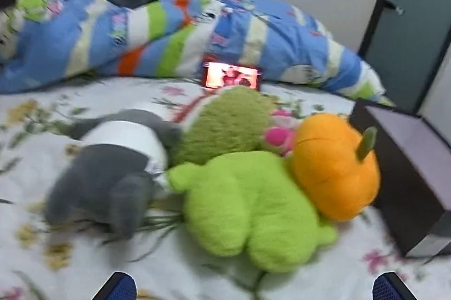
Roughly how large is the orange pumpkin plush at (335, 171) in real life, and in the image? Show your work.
Actual span ~ 13.4 cm
Edges: (330, 114), (340, 220)
Span in pixels = sqrt((340 - 330)**2 + (220 - 114)**2) = 106 px
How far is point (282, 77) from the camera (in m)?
0.75
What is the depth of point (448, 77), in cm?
168.2
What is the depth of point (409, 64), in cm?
152.8
